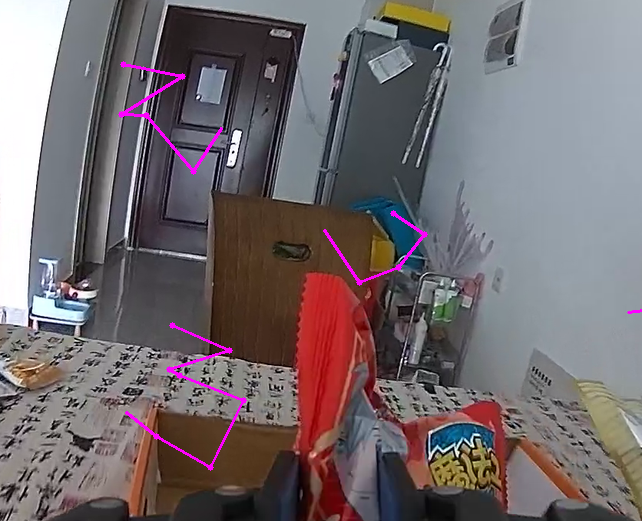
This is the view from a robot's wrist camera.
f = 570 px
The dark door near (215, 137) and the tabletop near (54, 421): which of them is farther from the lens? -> the dark door
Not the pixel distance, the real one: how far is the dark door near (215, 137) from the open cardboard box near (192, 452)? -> 4.54 m
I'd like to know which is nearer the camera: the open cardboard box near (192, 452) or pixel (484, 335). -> the open cardboard box near (192, 452)
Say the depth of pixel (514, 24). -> 2.22 m
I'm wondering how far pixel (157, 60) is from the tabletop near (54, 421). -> 4.61 m
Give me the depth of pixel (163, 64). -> 4.56 m
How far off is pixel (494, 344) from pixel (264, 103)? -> 3.37 m
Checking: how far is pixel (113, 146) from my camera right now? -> 3.83 m
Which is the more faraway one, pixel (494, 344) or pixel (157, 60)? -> pixel (157, 60)
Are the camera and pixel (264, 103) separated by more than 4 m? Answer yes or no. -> yes
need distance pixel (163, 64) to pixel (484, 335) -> 3.69 m
